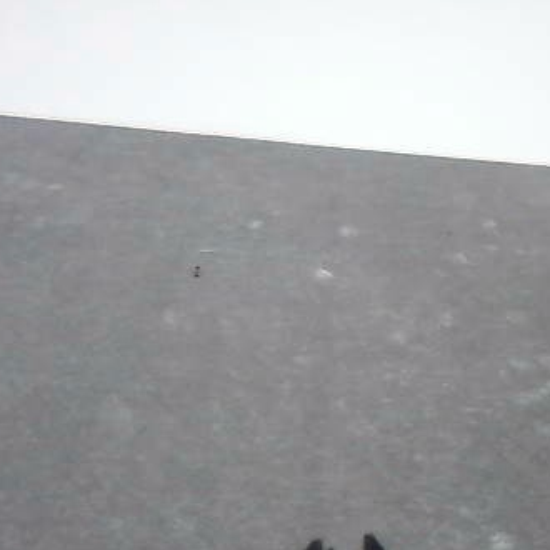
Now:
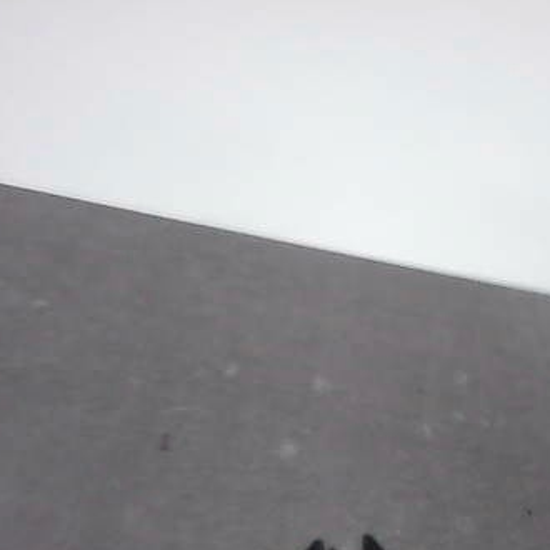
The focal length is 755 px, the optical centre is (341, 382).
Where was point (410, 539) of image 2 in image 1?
[462, 328]
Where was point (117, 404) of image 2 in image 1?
[144, 247]
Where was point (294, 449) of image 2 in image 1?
[329, 273]
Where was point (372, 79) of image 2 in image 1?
out of view
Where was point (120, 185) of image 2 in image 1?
[124, 102]
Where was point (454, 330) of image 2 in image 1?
[473, 194]
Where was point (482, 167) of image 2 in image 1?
[480, 34]
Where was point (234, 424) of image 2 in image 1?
[264, 258]
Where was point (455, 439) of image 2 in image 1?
[492, 262]
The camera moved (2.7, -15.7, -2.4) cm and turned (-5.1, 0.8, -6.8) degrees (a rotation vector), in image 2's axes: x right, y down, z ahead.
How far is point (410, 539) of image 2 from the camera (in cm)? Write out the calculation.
Match in image 1: (462, 328)
Lens distortion: small
With the camera's turn undone = (462, 328) rotated by (5.1, -0.8, 6.8) degrees = (462, 274)
Parallax in y = 274 - 539 = -265 px
Pixels from centre = 274 - 382 = -108 px
Depth = (focal length * move down - pixels from centre * move ahead) / parallax = (755 * (-15.7) - (-108) * (-2.4)) / (-265) = (-11853.5 - 259.2) / (-265) = -12112.7 / (-265) = 45.7 cm
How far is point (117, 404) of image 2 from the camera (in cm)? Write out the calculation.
Match in image 1: (144, 247)
Lens distortion: small
With the camera's turn undone = (144, 247) rotated by (5.1, -0.8, 6.8) degrees = (150, 152)
Parallax in y = 152 - 404 = -252 px
Pixels from centre = 152 - 382 = -230 px
Depth = (focal length * move down - pixels from centre * move ahead) / parallax = (755 * (-15.7) - (-230) * (-2.4)) / (-252) = (-11853.5 - 552) / (-252) = -12405.5 / (-252) = 49.2 cm
